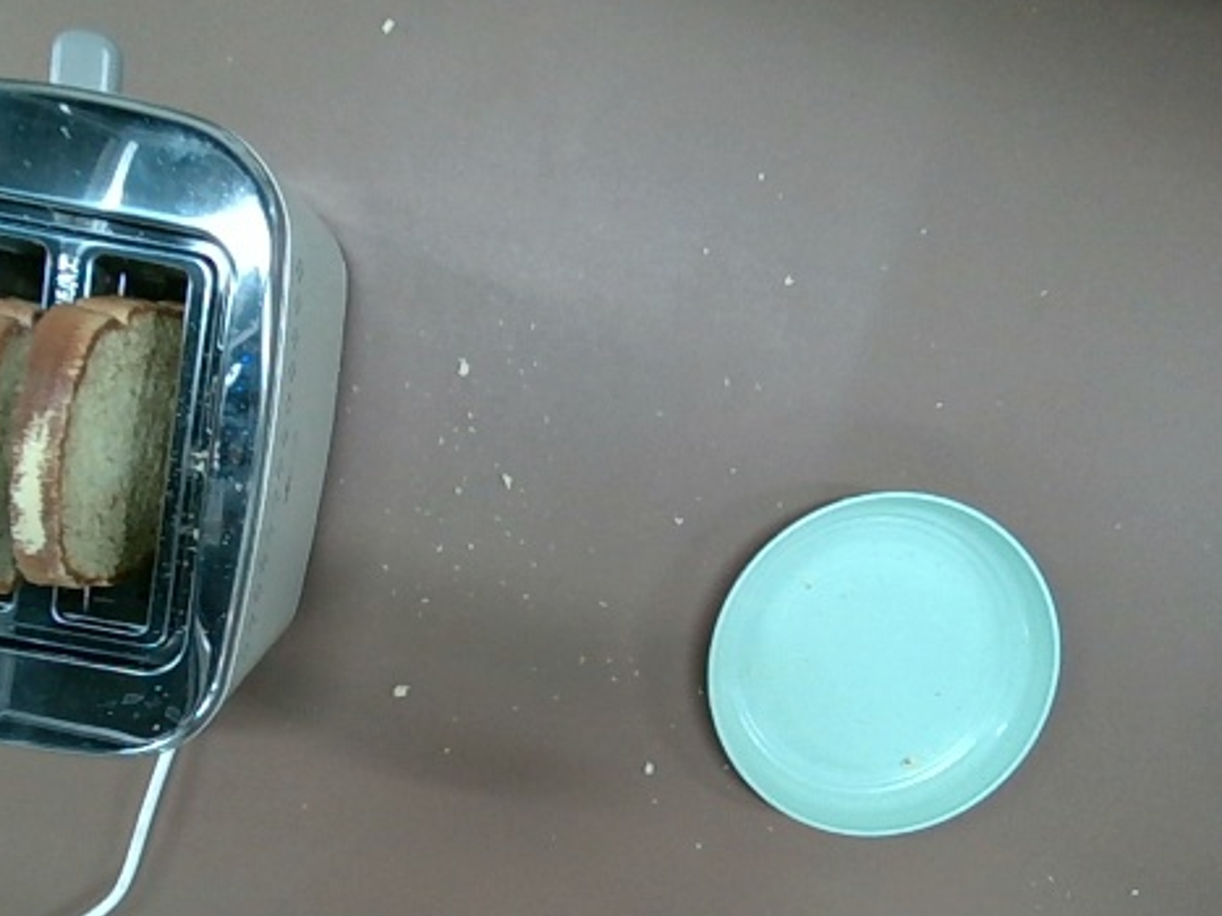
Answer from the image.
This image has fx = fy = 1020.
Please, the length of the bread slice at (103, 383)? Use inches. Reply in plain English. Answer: The true length of the bread slice at (103, 383), not its pixel size, is 4.0 in.
